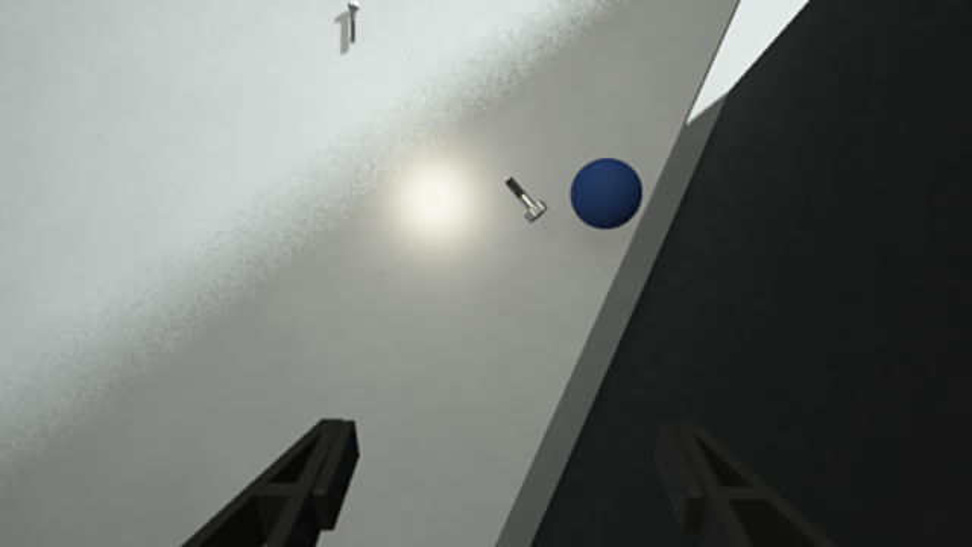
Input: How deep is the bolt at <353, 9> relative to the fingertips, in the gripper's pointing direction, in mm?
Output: 298mm
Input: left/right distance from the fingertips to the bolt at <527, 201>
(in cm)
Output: Right by 1.4cm
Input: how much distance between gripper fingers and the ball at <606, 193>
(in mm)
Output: 210mm
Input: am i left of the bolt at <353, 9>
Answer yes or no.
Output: No
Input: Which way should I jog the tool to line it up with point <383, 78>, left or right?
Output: Left
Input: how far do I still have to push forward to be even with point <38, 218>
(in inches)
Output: 8.9in
